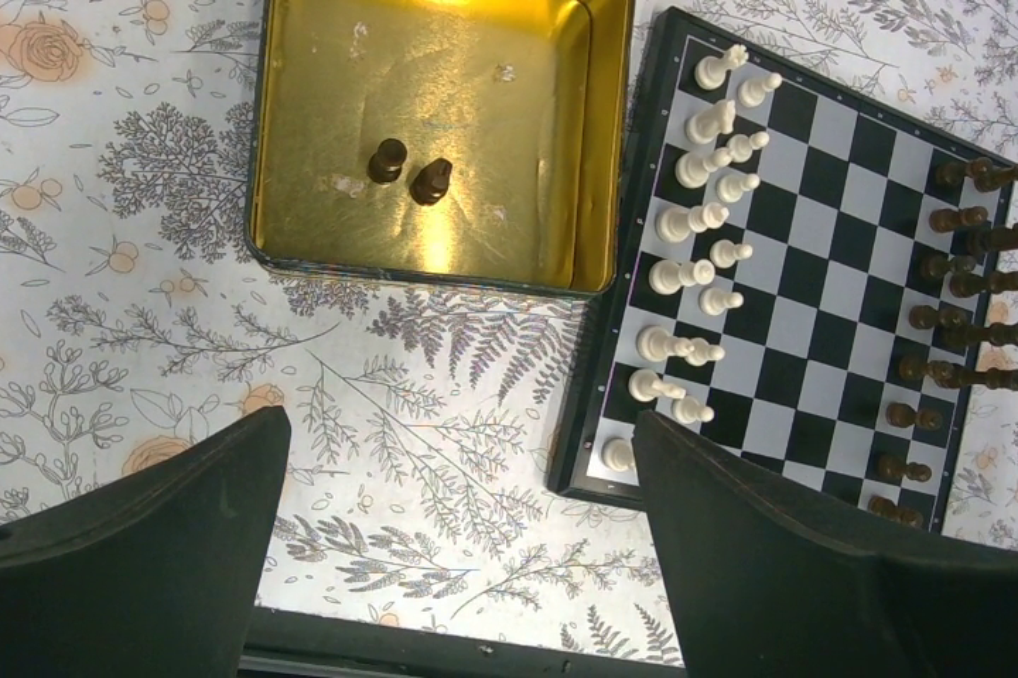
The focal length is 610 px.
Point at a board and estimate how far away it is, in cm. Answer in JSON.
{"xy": [800, 389], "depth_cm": 36.7}
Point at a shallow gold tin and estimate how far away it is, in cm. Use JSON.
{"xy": [480, 78], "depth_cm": 32.2}
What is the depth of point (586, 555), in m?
0.349
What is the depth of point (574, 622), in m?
0.349
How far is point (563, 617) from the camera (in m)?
0.347
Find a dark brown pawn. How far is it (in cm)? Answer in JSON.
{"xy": [946, 219], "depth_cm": 38.8}
